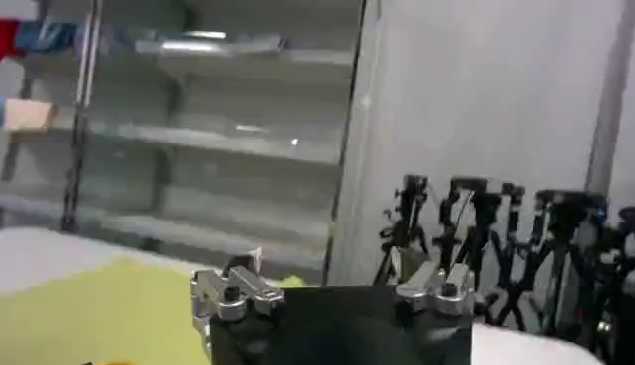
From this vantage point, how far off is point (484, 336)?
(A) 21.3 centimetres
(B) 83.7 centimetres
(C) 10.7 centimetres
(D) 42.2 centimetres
D
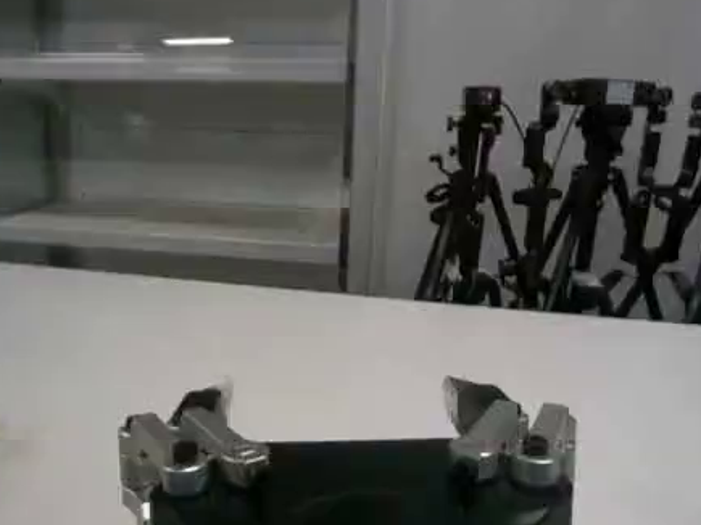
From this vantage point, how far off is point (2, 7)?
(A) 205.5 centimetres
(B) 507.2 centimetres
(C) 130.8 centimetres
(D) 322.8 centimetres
C
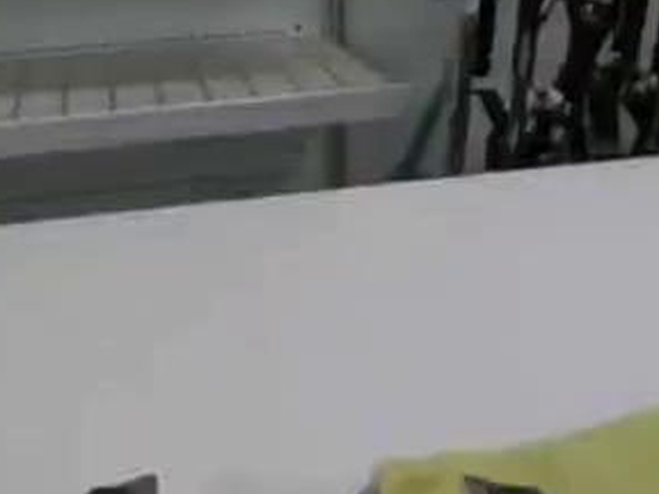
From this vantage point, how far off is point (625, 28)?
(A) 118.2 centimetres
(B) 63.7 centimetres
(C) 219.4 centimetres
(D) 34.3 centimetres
A
